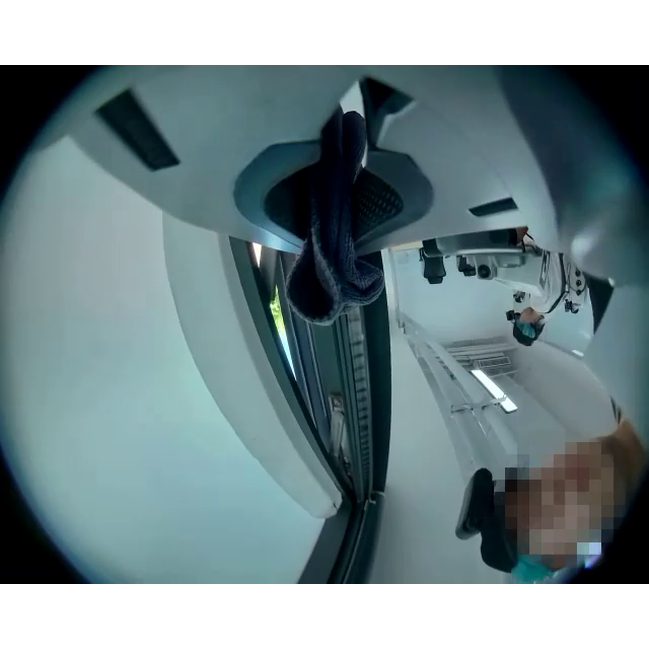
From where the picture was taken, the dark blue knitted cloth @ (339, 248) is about 7.9 centimetres away.
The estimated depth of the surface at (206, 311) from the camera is 15.4 centimetres.
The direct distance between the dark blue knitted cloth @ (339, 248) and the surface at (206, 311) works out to 16.8 centimetres.
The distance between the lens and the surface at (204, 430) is 11.9 centimetres.
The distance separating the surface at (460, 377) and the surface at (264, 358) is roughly 156.0 centimetres.
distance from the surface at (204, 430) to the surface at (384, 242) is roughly 23.0 centimetres
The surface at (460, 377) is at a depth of 104.1 centimetres.
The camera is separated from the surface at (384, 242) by 7.8 centimetres.
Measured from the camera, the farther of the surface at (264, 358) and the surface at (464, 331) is the surface at (464, 331).
